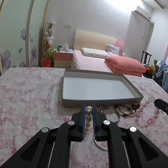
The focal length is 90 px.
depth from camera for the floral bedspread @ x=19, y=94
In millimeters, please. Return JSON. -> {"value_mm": 253}
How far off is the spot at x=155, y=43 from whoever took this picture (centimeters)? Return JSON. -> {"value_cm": 193.9}
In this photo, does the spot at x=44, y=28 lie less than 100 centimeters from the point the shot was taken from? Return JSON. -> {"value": false}
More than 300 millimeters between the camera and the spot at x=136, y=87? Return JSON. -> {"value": true}
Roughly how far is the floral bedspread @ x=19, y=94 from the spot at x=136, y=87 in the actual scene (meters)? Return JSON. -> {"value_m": 0.579}
